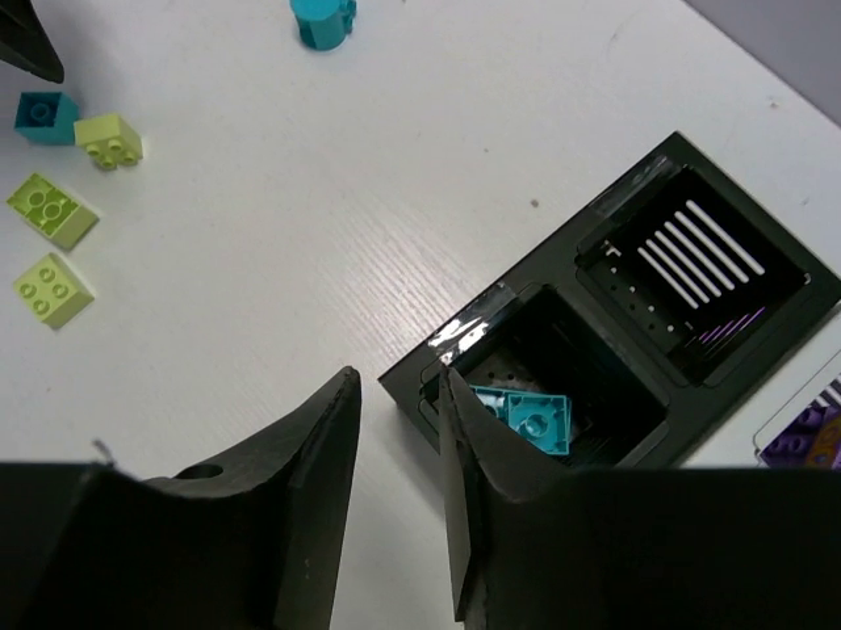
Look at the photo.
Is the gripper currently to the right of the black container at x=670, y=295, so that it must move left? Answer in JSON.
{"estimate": false}
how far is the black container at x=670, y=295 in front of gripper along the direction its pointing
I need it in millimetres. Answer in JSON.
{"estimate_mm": 138}
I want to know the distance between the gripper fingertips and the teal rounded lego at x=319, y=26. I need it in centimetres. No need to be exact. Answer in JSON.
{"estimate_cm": 35}
